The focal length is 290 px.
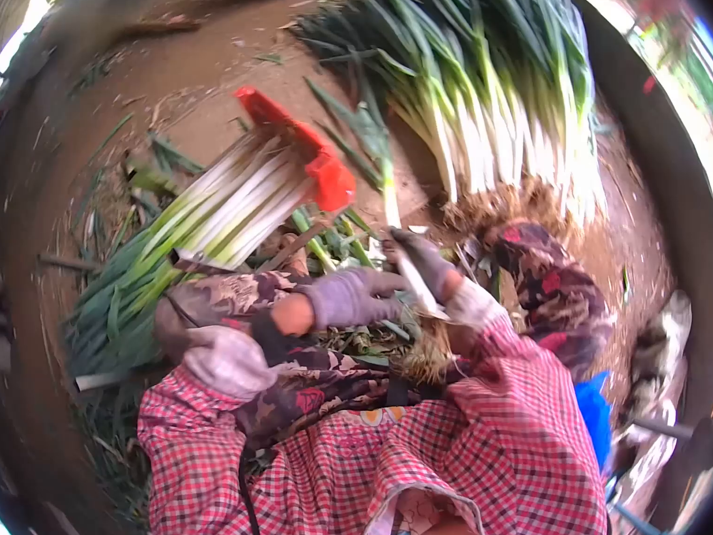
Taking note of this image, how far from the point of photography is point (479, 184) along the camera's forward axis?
70.7 centimetres

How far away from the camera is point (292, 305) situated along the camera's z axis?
0.900 feet

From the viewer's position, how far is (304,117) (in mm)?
922

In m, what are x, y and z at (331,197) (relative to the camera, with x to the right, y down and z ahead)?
(-0.046, -0.134, 0.535)

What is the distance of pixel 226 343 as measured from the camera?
249 mm

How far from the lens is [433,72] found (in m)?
0.663

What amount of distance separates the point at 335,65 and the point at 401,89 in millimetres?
283

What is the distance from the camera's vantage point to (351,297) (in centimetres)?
29.5

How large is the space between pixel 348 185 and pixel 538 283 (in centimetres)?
43.5

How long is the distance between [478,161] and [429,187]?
0.160 metres

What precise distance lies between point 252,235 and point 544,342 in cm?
58.6

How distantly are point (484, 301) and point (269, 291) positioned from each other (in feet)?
1.046

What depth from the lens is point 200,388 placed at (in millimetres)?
239

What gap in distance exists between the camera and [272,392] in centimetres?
36.9

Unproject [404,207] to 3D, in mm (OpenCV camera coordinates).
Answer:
(138, -169, 805)

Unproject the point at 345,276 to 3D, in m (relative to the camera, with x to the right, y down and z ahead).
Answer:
(-0.011, 0.010, 0.311)

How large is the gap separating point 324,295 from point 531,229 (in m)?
0.569

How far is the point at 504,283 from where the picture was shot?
755mm
